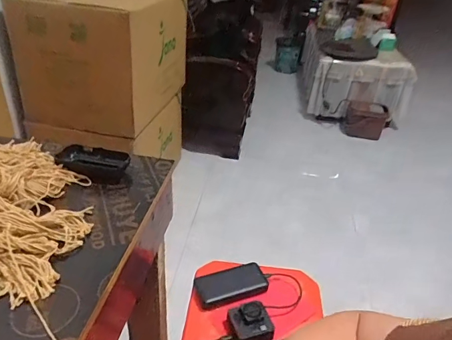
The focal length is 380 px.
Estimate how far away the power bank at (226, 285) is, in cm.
83.9
